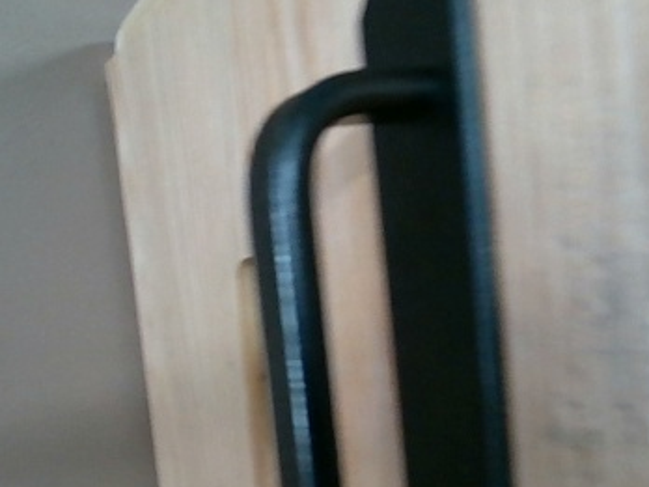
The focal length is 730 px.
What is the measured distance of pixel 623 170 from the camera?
0.324 ft

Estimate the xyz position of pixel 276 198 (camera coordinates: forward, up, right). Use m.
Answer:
(0.109, 0.006, -0.007)

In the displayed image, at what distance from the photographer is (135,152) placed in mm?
298

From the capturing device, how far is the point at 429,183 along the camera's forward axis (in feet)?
0.415

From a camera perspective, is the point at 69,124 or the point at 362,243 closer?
the point at 362,243

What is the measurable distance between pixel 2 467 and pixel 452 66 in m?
0.281

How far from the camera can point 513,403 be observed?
118 mm

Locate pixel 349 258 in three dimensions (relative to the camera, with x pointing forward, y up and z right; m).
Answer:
(0.150, -0.003, 0.005)

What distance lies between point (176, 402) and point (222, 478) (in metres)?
0.052

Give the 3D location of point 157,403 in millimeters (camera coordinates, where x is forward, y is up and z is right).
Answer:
(313, -72, -75)

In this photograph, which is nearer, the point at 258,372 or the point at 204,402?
the point at 258,372

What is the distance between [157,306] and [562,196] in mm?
216

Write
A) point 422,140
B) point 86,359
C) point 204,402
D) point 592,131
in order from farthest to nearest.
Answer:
point 86,359, point 204,402, point 422,140, point 592,131

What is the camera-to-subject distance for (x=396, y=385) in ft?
0.459

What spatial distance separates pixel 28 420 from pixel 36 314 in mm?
49

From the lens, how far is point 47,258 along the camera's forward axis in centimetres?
32.1

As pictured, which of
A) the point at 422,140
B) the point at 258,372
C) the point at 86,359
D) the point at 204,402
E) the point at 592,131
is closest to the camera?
the point at 592,131

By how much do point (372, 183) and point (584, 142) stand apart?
0.045m

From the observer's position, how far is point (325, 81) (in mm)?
118

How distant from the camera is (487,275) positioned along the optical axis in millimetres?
119

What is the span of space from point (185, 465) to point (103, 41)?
0.195 meters

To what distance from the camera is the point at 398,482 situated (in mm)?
142

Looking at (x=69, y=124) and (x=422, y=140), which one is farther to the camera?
(x=69, y=124)
